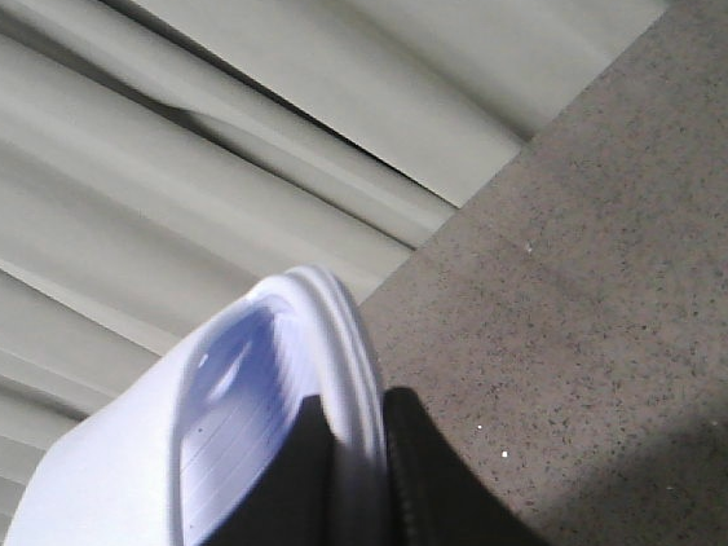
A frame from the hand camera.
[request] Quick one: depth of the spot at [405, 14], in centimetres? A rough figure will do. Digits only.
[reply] 56
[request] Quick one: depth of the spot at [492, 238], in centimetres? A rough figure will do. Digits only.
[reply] 57
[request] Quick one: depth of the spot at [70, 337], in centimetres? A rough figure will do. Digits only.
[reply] 84
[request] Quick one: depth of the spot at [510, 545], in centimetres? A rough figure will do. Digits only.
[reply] 7
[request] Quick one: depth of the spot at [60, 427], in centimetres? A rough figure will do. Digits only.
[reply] 101
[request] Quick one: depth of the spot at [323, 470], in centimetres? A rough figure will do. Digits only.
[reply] 9
